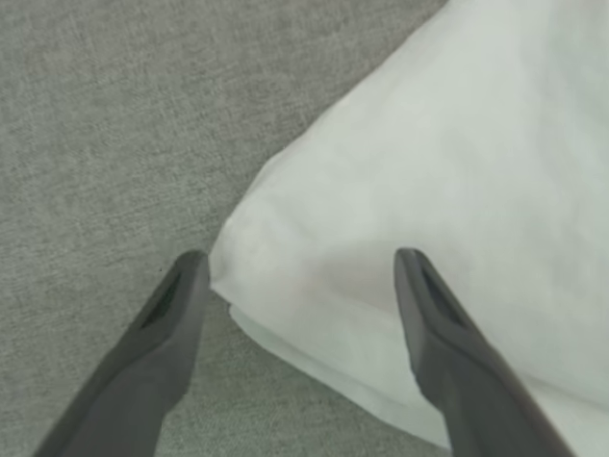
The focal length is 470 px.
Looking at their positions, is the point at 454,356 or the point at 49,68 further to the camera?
the point at 49,68

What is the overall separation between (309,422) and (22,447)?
0.272 ft

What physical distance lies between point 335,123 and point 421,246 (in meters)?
0.036

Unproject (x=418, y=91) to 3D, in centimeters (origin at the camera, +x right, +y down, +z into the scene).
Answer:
(2.6, -3.2, 11.1)

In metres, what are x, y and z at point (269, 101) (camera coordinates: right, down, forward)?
(-0.008, -0.031, 0.113)

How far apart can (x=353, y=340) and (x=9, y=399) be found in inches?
3.86

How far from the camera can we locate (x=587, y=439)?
0.382 ft

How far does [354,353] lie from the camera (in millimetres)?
117

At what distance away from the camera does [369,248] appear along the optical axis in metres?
0.115

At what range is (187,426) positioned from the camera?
0.400 ft

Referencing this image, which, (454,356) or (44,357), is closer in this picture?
(454,356)

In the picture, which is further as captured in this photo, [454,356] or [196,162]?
[196,162]

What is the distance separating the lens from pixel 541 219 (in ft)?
0.371

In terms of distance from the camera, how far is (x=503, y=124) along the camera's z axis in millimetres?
111

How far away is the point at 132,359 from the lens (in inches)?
2.91

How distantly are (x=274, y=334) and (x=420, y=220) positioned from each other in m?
0.046

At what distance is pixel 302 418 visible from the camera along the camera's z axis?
4.68 inches

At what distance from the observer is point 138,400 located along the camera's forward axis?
0.070 meters

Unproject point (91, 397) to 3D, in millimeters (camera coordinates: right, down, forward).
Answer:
(-31, 25, 67)

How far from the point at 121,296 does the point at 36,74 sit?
0.062 meters
